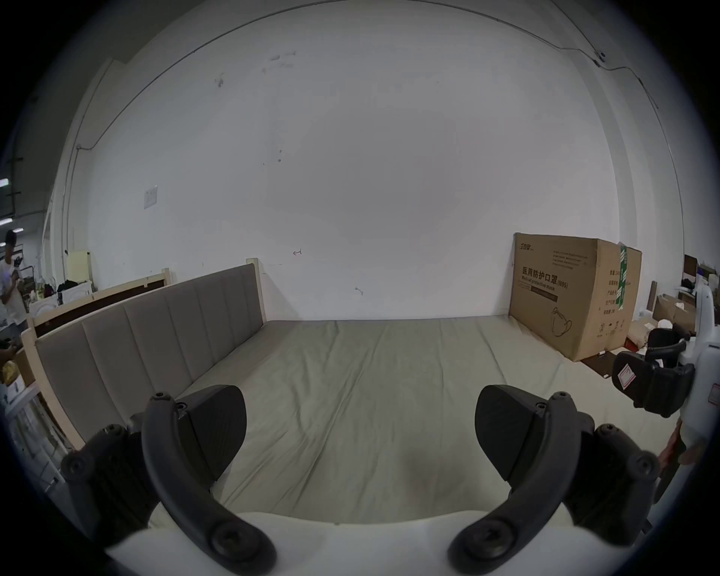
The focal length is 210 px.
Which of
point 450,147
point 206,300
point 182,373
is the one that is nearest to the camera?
point 182,373

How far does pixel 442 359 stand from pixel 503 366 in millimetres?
237

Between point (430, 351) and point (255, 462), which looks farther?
point (430, 351)

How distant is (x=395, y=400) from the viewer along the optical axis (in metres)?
0.548

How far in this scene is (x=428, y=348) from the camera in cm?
82.5

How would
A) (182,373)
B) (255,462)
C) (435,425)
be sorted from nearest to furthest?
(255,462) → (435,425) → (182,373)

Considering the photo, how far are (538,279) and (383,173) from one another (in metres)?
0.973

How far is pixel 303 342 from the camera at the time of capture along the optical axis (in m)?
0.935

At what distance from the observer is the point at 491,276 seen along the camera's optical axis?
1.093 metres

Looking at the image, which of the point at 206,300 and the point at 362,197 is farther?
the point at 362,197

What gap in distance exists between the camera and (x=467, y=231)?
104.8cm

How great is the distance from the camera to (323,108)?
36.47 inches

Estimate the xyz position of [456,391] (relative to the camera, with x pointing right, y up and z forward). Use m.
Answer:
(0.288, -0.308, 0.554)

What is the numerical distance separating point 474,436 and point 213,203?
1.665m

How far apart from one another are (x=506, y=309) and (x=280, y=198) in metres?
1.497

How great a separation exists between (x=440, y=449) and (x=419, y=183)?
1126 millimetres

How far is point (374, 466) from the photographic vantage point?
1.125 feet

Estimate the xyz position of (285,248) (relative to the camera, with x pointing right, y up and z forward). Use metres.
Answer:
(-0.417, 0.230, 1.134)

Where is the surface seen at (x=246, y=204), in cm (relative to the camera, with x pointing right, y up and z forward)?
(-67.2, 50.2, 108.5)

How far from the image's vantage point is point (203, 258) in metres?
1.180

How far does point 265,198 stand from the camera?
42.27 inches

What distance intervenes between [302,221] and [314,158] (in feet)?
1.181

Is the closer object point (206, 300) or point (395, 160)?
point (206, 300)
